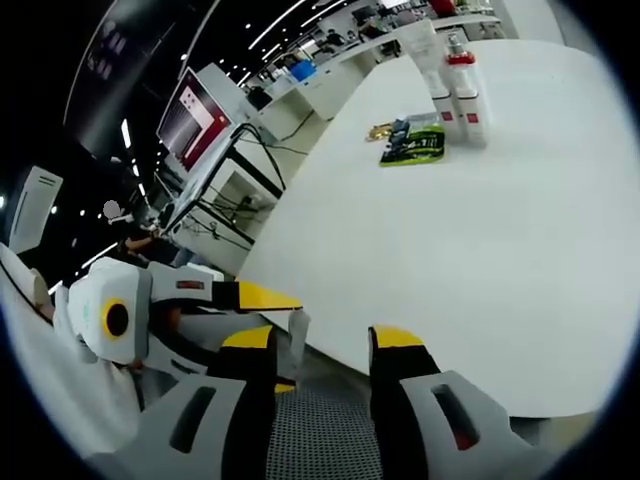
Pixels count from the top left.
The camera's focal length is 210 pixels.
Q1. Let me know the depth of the spot at (319, 82).
(A) 427.2 centimeters
(B) 803.0 centimeters
(C) 121.0 centimeters
(D) 227.3 centimeters
A1. (D) 227.3 centimeters

Q2. Let me know the depth of the green packet @ (414, 139).
(A) 31.3 centimeters
(B) 63.3 centimeters
A2. (A) 31.3 centimeters

Q3. Let me know the depth of the sachet @ (297, 336).
(A) 14.3 centimeters
(B) 10.0 centimeters
(C) 6.9 centimeters
A3. (A) 14.3 centimeters

Q4. Let me know the depth of the white table @ (481, 240).
(A) 30.8 centimeters
(B) 54.8 centimeters
(C) 17.3 centimeters
(D) 97.7 centimeters
A4. (C) 17.3 centimeters

Q5. Let me know the depth of the spot at (397, 85).
(A) 23.9 centimeters
(B) 104.8 centimeters
(C) 50.0 centimeters
A5. (C) 50.0 centimeters

Q6. Let me know the depth of the spot at (312, 253).
(A) 22.1 centimeters
(B) 31.7 centimeters
A6. (B) 31.7 centimeters

